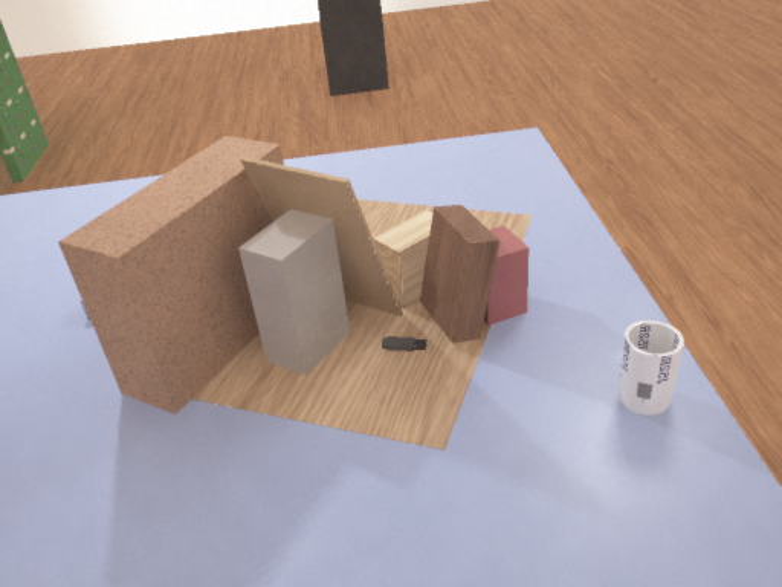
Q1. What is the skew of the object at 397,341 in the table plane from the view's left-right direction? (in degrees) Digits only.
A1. 10

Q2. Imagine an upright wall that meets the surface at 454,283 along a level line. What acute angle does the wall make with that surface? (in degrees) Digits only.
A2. 12

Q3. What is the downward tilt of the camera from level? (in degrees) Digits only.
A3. 36

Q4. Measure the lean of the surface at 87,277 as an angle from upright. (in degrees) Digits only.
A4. 0

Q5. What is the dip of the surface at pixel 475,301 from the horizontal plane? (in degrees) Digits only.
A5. 90

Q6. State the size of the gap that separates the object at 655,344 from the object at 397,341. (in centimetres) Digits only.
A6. 18.5

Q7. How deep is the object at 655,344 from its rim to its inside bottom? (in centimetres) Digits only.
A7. 6.6

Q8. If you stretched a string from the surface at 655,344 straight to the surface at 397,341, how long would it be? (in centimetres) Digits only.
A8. 24.0

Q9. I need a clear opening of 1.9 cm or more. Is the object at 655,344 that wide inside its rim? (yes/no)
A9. Yes.

